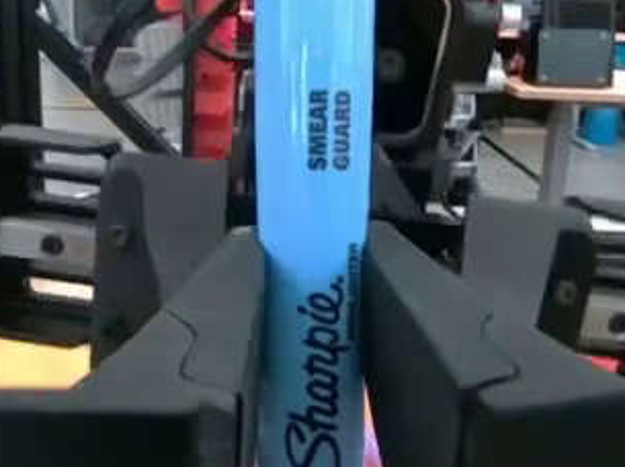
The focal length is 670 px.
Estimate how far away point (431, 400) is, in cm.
6.8
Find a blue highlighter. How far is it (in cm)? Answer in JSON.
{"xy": [308, 259], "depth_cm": 9.2}
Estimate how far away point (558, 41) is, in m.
2.101
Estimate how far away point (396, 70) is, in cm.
17.4
